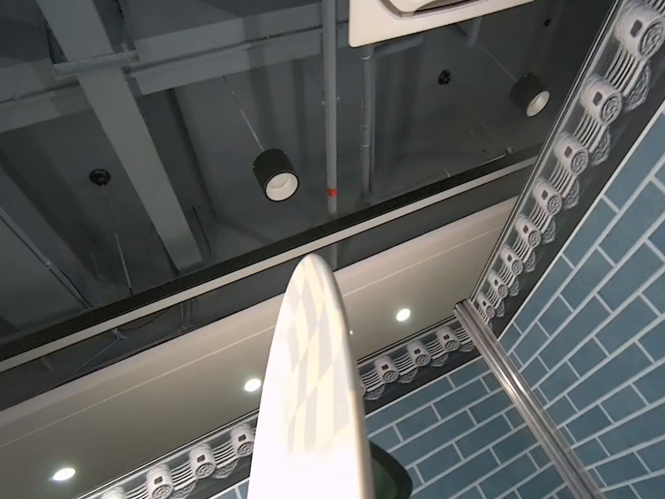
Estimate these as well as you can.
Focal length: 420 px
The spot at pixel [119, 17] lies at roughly 156.7 centimetres from the camera.
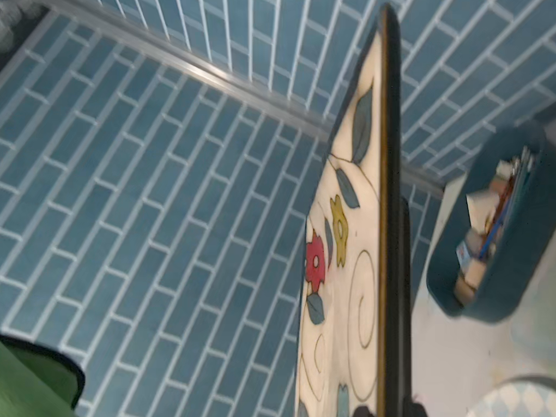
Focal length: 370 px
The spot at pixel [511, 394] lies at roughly 34.6 centimetres from the camera.
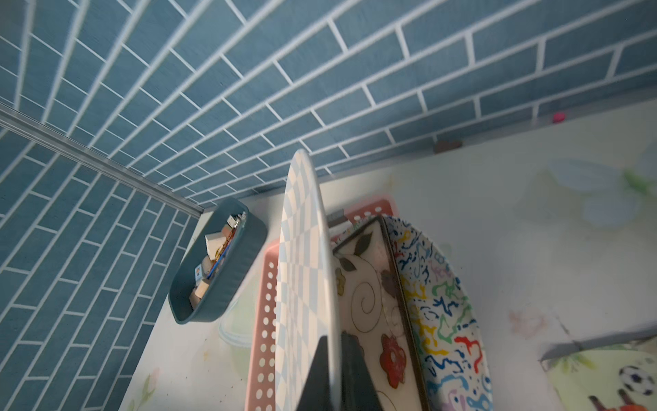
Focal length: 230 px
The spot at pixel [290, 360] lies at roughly 18.5 centimetres from the camera.
